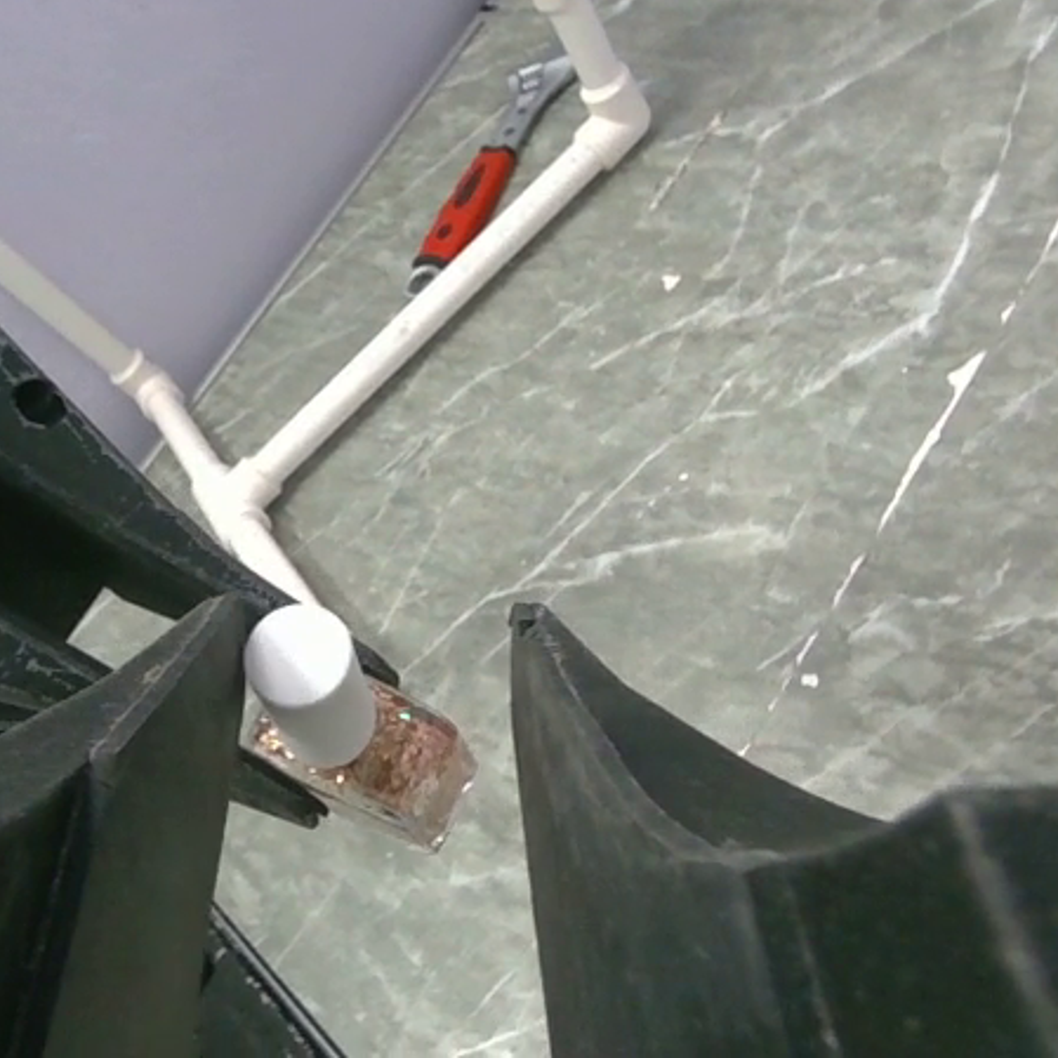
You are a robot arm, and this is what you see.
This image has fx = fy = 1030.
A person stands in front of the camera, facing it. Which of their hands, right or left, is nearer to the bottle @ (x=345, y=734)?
Right.

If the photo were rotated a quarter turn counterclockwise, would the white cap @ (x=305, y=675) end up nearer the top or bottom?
Bottom.

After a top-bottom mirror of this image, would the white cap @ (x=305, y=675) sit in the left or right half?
Left.

